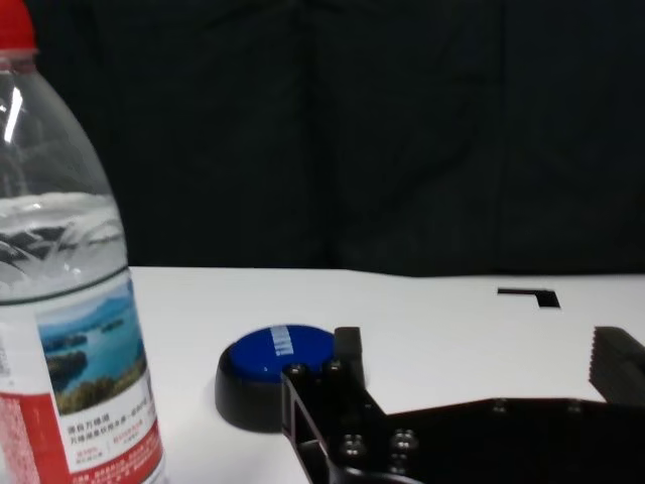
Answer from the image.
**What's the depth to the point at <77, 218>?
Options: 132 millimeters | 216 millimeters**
216 millimeters

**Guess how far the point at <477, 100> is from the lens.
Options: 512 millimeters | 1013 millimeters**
512 millimeters

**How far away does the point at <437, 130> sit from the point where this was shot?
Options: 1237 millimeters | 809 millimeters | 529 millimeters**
529 millimeters

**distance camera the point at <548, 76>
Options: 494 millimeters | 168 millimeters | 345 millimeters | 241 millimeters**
494 millimeters

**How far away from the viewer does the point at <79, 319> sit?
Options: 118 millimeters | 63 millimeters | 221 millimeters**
221 millimeters

